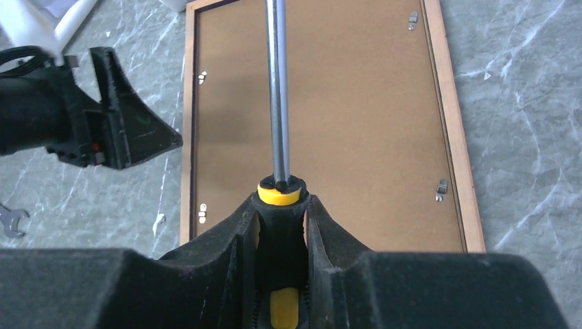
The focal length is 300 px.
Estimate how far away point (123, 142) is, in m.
0.260
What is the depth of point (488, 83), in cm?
31.1
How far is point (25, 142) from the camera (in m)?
0.226
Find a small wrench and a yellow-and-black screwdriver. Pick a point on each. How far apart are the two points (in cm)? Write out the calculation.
Small wrench: at (11, 216), depth ~ 50.8 cm
Yellow-and-black screwdriver: at (281, 195), depth ~ 11.5 cm
Gap across the image ~ 49.2 cm
Depth gap = 50.8 - 11.5 = 39.3 cm
Total distance = sqrt(gap across the image**2 + depth gap**2) = sqrt(49.2**2 + 39.3**2) = 63.0 cm
